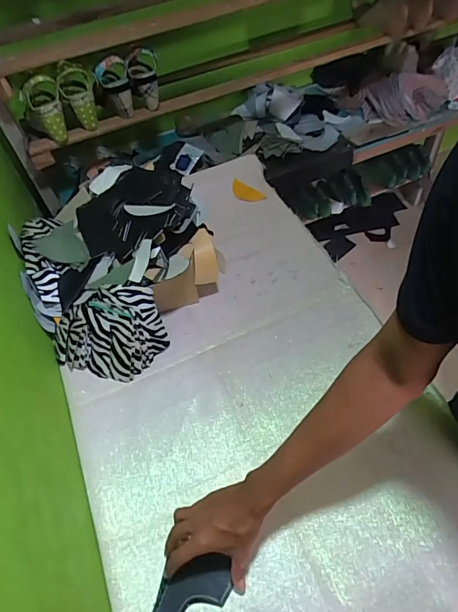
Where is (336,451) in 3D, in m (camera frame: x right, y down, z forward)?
(0.129, 0.173, 0.491)

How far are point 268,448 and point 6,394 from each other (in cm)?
40.1

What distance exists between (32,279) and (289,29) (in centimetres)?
102.2

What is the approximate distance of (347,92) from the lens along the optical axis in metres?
1.42

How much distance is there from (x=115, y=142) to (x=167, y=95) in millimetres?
327

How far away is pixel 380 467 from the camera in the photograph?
648mm

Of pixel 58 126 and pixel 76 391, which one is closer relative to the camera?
pixel 76 391

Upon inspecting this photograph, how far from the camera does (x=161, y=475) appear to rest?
666 millimetres

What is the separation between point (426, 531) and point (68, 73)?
115.5cm

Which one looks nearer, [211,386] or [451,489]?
[451,489]

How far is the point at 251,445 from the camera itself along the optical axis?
68.4 cm

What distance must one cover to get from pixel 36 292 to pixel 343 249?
1.44 m

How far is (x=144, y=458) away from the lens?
685 mm

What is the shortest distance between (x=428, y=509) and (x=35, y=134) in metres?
1.21

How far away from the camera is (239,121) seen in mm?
1289

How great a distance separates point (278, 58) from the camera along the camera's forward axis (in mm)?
1180

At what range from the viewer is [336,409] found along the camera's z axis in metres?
0.48

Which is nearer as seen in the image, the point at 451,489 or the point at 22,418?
the point at 22,418

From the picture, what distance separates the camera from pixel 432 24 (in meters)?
1.14

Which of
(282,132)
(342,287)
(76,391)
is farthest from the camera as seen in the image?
(282,132)

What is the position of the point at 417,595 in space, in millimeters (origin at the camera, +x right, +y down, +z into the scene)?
(252, 387, 552)

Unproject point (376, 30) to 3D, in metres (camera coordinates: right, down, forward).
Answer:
(0.400, -0.747, 1.115)

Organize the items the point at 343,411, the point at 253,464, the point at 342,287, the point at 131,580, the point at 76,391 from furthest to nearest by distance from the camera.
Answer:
the point at 342,287
the point at 76,391
the point at 253,464
the point at 131,580
the point at 343,411
